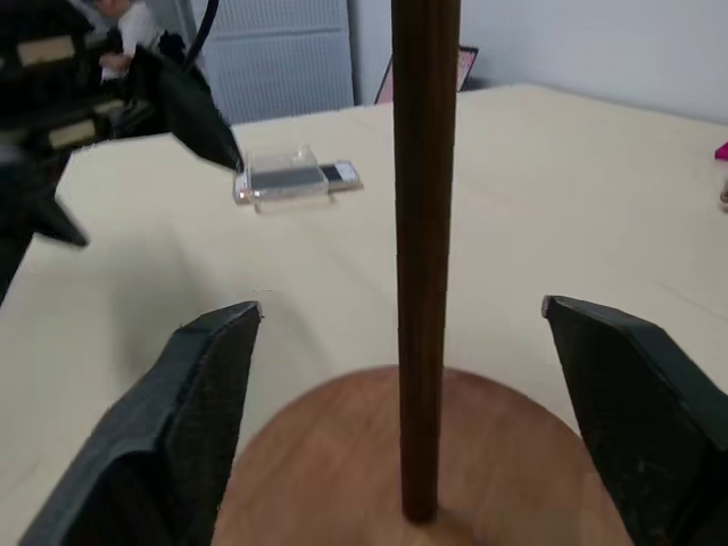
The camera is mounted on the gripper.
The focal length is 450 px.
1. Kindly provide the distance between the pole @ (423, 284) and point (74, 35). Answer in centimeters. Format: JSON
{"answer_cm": 16.6}
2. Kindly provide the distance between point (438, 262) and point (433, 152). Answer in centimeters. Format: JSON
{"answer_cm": 2.3}
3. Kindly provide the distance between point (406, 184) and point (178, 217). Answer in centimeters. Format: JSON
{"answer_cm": 35.0}
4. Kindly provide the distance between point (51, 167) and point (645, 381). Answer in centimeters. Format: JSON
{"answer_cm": 21.4}
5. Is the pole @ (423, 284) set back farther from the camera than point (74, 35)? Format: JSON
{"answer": false}
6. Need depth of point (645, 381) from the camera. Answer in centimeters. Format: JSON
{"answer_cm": 6.8}
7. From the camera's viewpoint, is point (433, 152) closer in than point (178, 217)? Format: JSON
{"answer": true}
